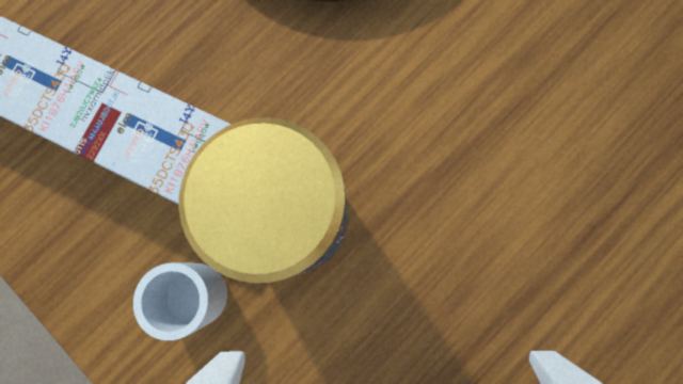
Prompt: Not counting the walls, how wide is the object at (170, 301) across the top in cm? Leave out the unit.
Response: 3

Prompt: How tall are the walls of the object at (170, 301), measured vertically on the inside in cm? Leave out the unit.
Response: 3

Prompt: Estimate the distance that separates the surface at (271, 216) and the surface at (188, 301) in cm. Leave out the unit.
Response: 13

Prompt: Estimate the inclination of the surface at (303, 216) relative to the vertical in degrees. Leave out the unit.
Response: 90

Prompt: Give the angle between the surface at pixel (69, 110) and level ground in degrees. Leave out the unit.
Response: 0

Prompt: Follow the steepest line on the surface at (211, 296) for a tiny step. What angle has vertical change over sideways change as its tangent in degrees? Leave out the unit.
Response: 89

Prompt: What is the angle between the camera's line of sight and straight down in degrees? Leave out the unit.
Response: 9

